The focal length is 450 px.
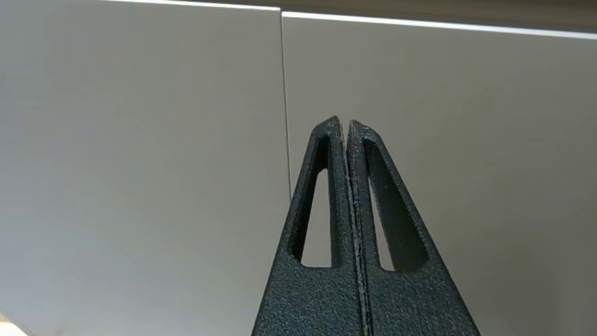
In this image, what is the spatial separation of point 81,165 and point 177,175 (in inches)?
3.49

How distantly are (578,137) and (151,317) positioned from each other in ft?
1.88

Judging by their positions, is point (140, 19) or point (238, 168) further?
point (238, 168)

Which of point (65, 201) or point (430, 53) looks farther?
point (65, 201)

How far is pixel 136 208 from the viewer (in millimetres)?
438

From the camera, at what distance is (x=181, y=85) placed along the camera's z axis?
0.32 m

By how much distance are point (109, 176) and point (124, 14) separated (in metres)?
0.17

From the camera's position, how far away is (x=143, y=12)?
27.7cm

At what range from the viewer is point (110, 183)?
0.41m

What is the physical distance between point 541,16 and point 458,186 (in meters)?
0.14

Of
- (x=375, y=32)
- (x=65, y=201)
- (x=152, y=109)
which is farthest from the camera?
(x=65, y=201)

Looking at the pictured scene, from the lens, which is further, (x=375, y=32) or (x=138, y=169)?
(x=138, y=169)

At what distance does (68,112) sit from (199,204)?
0.14 meters

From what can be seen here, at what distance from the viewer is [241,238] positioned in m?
0.45

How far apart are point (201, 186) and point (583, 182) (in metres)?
0.31

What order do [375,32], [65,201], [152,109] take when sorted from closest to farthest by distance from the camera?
1. [375,32]
2. [152,109]
3. [65,201]

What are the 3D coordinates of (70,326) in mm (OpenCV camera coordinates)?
(-356, 247, 713)

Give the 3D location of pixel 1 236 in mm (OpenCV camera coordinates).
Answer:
(-343, 78, 521)

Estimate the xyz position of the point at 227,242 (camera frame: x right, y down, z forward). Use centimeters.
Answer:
(-7.3, 7.6, 46.2)

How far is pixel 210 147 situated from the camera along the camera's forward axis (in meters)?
0.36

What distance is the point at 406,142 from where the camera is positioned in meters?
0.32

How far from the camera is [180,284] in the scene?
21.67 inches

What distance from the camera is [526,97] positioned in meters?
0.28
